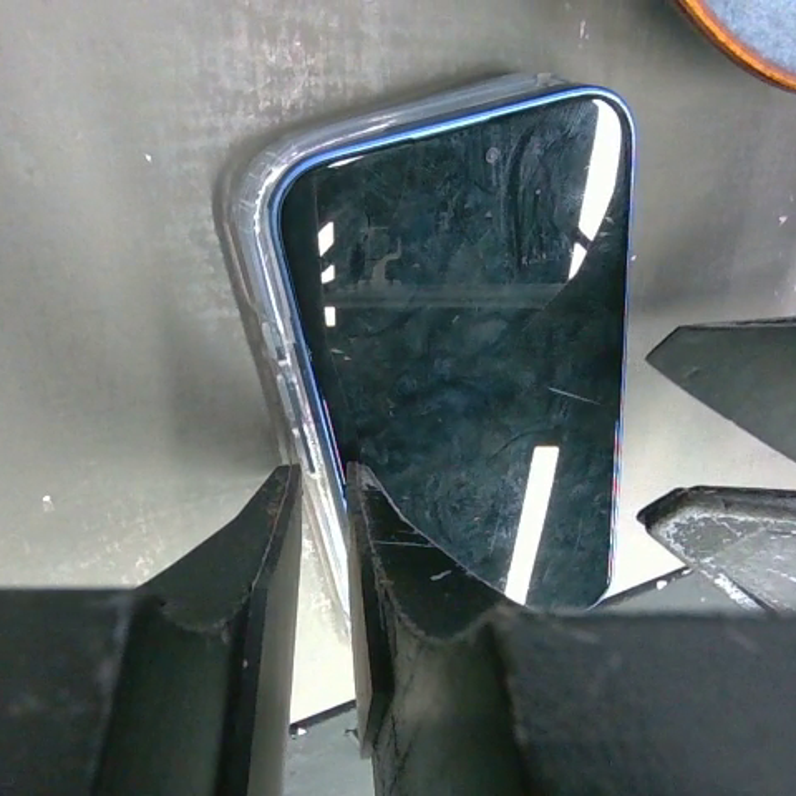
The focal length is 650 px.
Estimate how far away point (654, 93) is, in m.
0.148
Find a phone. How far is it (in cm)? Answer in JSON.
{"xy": [428, 249], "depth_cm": 12.3}
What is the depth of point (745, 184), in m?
0.171
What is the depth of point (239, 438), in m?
0.145
